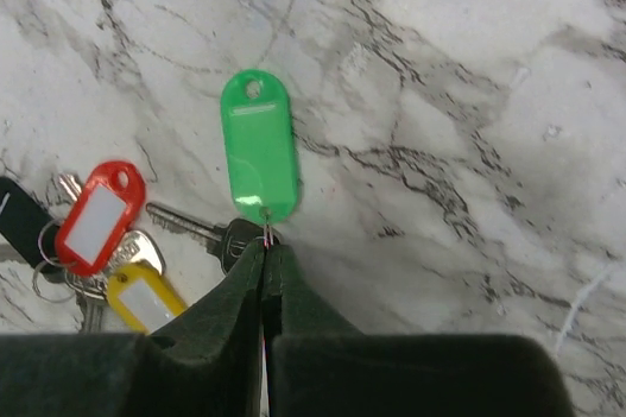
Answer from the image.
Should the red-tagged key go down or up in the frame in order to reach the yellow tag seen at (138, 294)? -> Down.
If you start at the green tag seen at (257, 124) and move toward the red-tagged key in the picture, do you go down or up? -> Down.
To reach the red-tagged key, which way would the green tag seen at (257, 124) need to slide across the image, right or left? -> Left.
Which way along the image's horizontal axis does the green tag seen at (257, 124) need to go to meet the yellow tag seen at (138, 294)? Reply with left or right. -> Left.
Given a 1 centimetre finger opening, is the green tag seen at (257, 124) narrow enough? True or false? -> False.
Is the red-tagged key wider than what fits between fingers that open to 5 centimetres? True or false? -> False.
